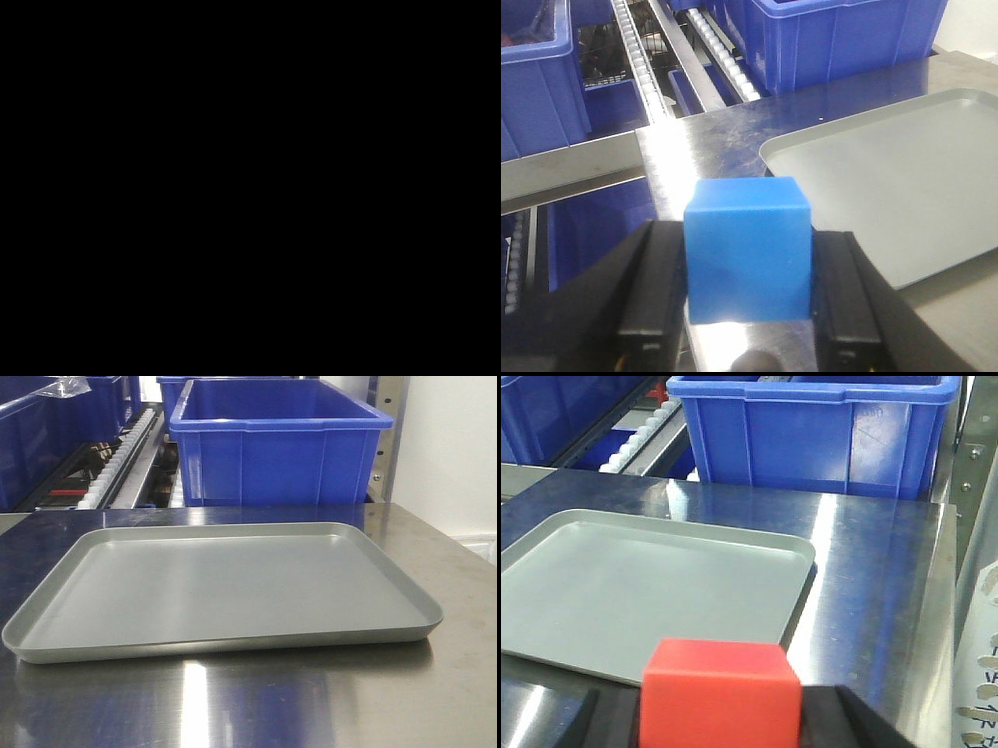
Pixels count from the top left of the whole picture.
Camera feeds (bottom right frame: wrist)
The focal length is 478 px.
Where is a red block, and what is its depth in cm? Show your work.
Pixel: (719, 731)
Edges: (639, 729), (798, 737)
Size in pixels = √((798 - 639)² + (737 - 729)²) = 159 px
Physical size ≈ 3.4 cm
Depth = focal length · physical size / size in pixels = 478 · 3.4 / 159 = 10.2 cm
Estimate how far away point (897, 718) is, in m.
0.360
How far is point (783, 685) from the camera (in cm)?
10.3
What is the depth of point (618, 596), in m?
0.502
